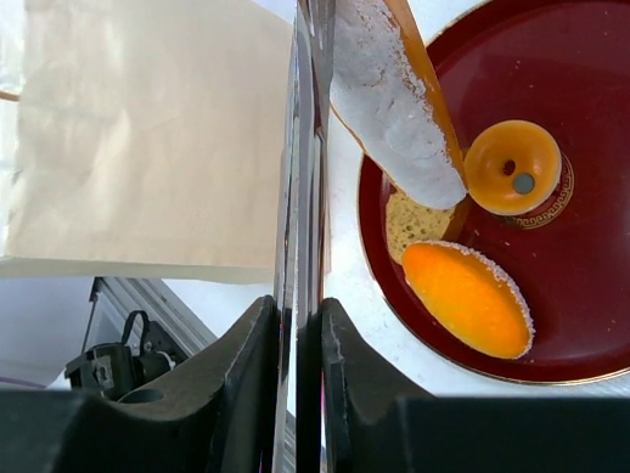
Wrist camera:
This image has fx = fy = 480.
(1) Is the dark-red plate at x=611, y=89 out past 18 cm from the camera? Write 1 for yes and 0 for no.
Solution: 1
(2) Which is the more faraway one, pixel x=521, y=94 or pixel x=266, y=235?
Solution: pixel x=266, y=235
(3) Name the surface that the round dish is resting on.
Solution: A white tabletop
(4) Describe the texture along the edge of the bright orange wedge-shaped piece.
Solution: Its edge has a rough, crumbly whitish coating.
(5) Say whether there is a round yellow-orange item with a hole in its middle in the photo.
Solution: Yes, there is a round yellow-orange item with a hole in its middle.
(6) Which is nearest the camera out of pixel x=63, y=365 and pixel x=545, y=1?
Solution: pixel x=545, y=1
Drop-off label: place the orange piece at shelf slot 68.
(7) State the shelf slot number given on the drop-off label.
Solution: Slot 68
